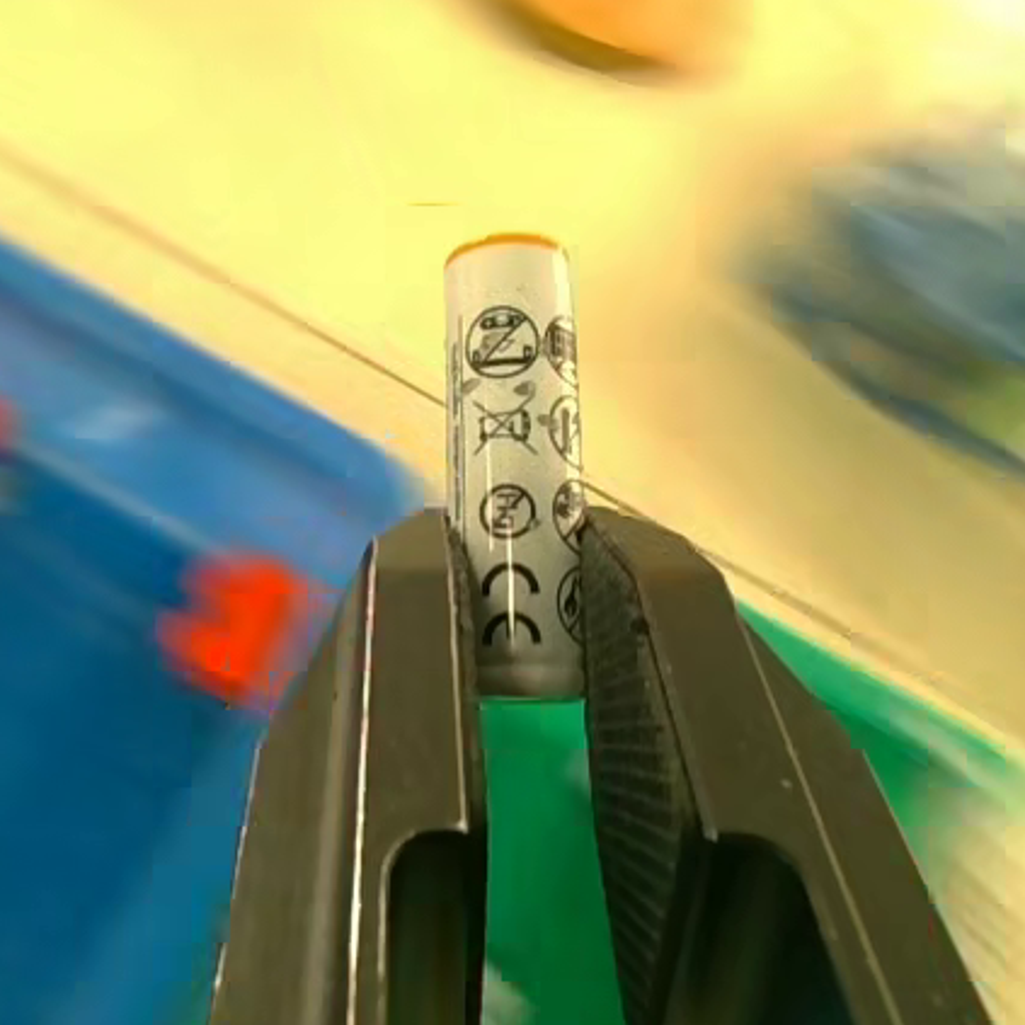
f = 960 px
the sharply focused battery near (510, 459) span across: 14 mm
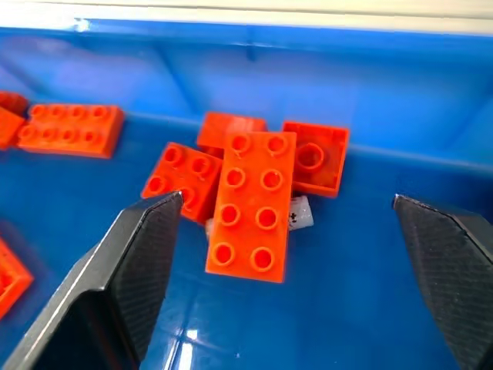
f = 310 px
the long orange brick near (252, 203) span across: 29 mm
